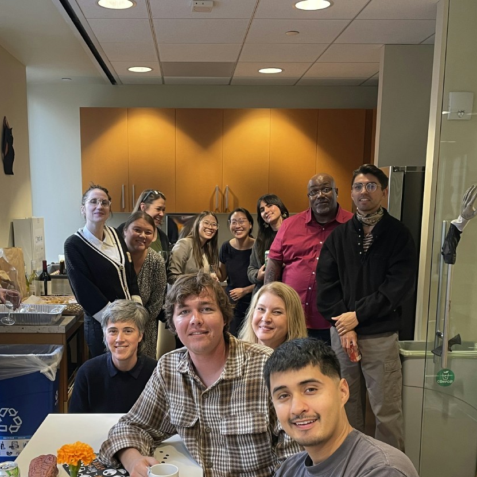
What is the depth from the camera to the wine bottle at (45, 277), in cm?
497.3
